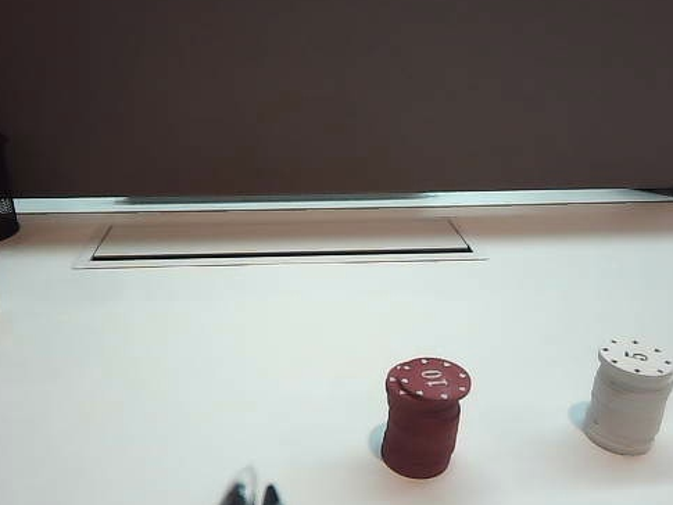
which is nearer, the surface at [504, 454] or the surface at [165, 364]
the surface at [504, 454]
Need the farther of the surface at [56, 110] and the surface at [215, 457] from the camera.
the surface at [56, 110]
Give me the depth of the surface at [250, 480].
34.0 cm
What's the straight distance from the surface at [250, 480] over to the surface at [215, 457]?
2.8 cm
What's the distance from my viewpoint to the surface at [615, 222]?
71.3 cm
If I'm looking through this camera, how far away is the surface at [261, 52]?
64.9 cm
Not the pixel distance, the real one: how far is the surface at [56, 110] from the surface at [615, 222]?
61.6 cm
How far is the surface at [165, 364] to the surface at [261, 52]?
35.7 cm
